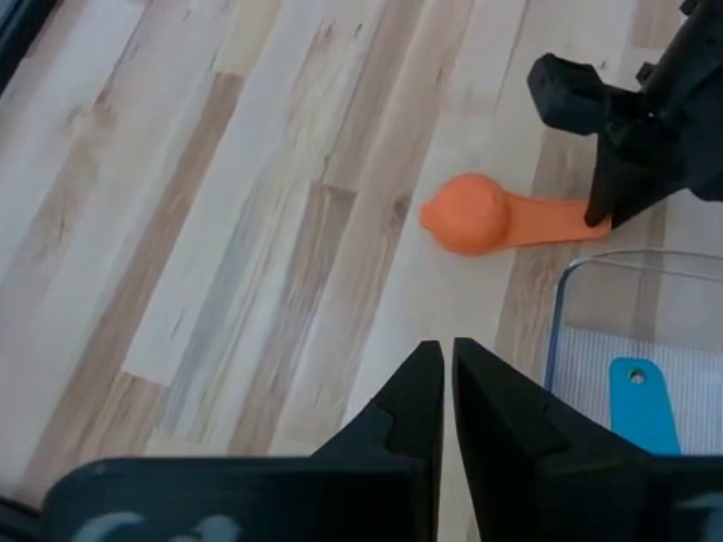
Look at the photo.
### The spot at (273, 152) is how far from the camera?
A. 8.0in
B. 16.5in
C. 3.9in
B

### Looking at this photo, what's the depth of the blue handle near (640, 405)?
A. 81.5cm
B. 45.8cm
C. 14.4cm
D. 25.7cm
D

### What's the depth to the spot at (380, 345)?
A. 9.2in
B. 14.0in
B

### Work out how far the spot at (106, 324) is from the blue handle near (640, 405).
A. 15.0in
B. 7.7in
A

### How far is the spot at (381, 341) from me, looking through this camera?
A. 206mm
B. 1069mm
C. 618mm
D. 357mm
D

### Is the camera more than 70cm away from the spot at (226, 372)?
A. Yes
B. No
B

